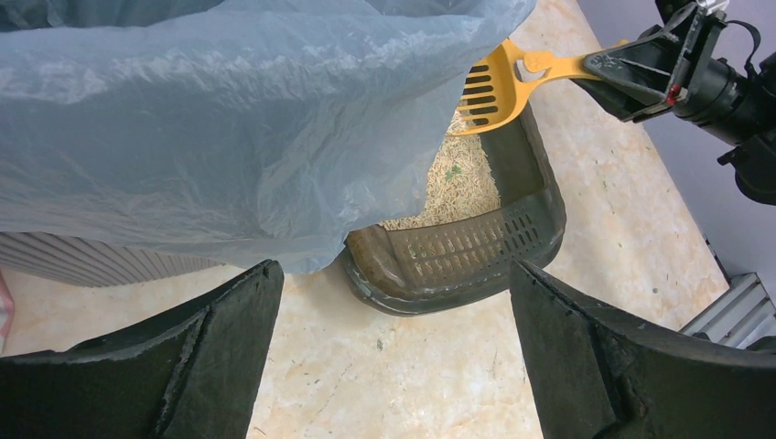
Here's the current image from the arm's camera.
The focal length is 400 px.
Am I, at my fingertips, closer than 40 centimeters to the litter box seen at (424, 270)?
yes
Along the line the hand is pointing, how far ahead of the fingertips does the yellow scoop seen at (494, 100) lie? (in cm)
roughly 24.4 centimeters
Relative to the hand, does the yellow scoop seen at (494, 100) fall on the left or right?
right
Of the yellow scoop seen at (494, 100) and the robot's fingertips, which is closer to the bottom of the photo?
the robot's fingertips
